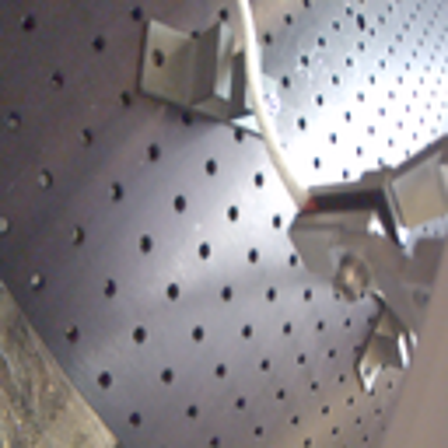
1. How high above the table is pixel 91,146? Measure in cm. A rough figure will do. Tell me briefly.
Relative to the table, the height of pixel 91,146 is 0 centimeters.
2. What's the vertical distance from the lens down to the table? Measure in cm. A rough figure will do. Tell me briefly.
The lens's height over the table is 17 centimeters.
